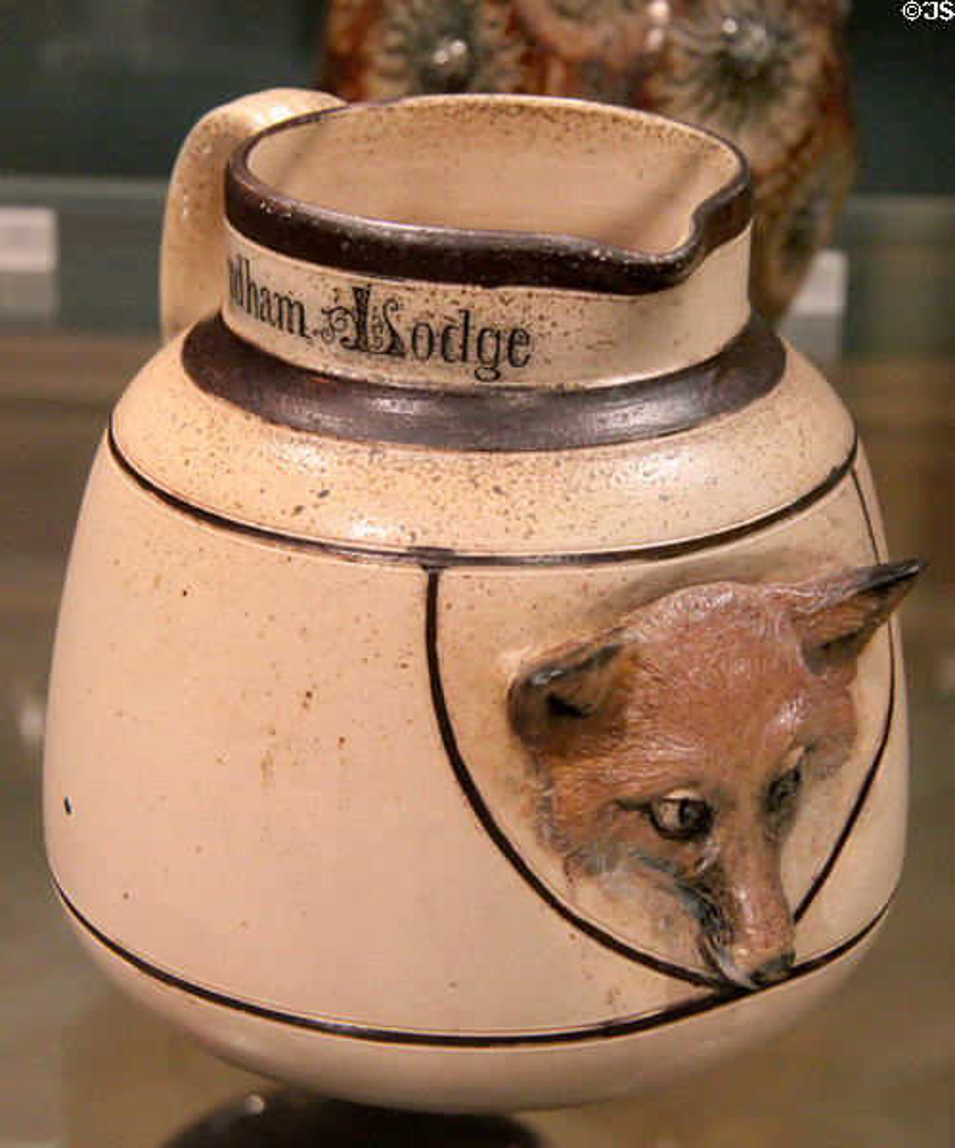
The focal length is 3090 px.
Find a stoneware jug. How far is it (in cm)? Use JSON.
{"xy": [475, 620], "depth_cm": 54.8}
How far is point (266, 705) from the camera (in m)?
0.56
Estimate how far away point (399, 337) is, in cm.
55.9
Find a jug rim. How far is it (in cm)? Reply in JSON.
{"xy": [479, 243], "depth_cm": 54.8}
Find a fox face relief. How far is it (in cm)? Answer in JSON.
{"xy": [701, 747], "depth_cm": 55.1}
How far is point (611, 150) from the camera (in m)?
0.64
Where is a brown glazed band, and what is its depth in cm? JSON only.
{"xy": [481, 406], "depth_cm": 56.1}
